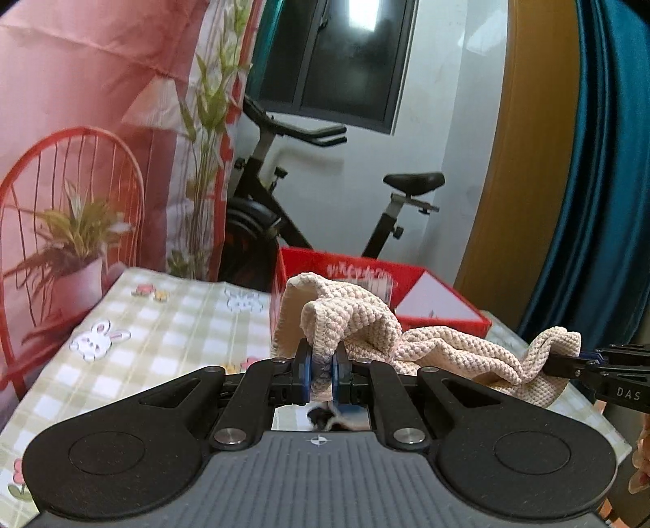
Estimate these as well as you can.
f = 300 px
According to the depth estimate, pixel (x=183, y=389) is 8.2 cm from the camera.
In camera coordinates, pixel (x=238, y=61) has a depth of 80.2 cm.
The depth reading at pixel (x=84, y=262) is 43.9 cm.
